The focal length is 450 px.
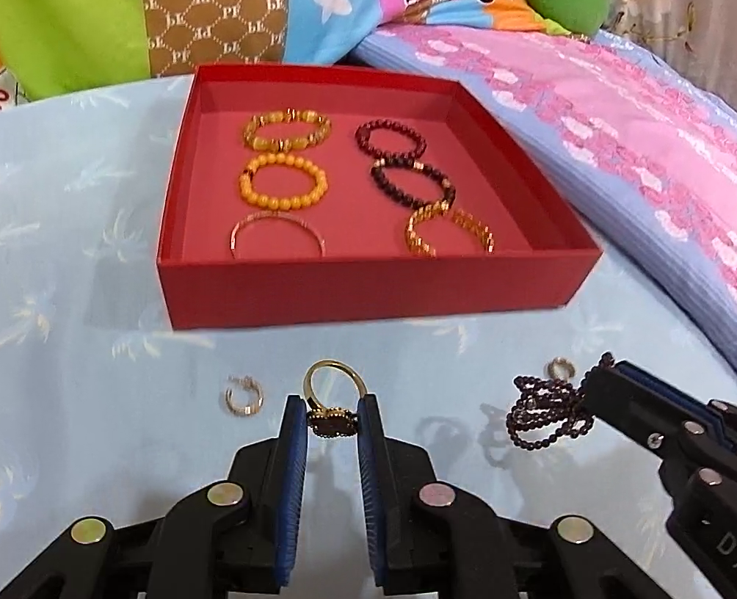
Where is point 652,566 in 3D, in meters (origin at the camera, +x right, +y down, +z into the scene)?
(0.151, 0.138, 0.171)

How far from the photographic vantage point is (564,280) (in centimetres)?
25.2

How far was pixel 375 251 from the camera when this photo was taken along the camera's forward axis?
27.9 cm

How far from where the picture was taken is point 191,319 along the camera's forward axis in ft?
0.681

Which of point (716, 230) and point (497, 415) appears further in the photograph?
point (716, 230)

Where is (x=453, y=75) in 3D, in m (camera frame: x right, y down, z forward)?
(0.090, -0.226, 0.416)

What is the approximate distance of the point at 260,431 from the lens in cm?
19.1

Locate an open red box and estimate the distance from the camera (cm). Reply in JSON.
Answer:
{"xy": [373, 295], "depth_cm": 22.2}

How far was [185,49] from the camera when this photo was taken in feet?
1.155

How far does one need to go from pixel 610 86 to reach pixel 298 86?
1.583ft

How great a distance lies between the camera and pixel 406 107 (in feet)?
1.305

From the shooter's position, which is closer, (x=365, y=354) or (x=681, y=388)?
(x=365, y=354)

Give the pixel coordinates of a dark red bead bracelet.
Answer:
[546, 412]

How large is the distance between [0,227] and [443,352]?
0.302 metres

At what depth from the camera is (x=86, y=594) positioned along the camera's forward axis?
4.8cm

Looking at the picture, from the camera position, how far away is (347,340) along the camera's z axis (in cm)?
23.1

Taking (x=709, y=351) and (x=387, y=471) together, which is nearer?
(x=387, y=471)

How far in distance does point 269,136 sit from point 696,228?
15.34 inches

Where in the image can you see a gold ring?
[331, 393]

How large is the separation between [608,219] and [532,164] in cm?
9.1
